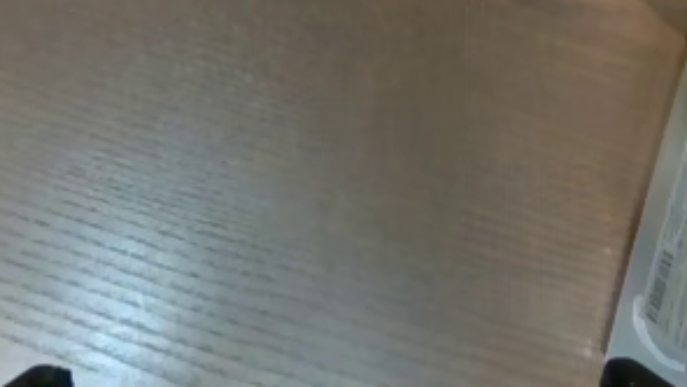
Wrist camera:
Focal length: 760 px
(1) Between the point at x=681, y=54 and the point at x=378, y=187, how far is it in cm? Roughly is fine.
Solution: About 13 centimetres.
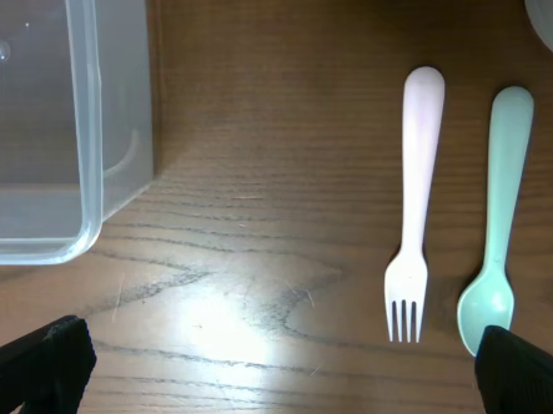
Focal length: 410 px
(2) Between the point at x=286, y=25 and the point at x=432, y=24, how far is it in cm? Roughly is fine.
Solution: About 8 centimetres.
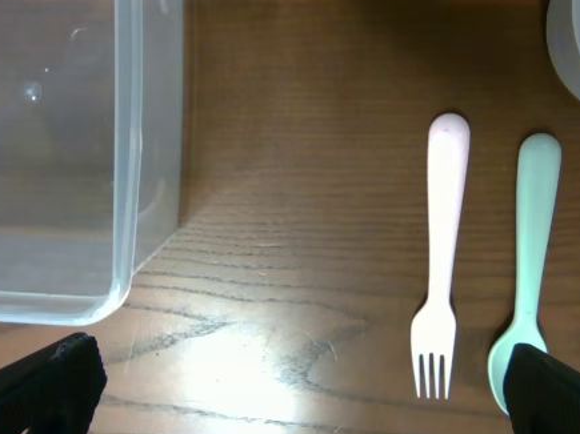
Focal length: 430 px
(3) Between the point at x=251, y=278 and the point at x=126, y=60, how far is it in cm? Roughly is fine.
Solution: About 14 centimetres.
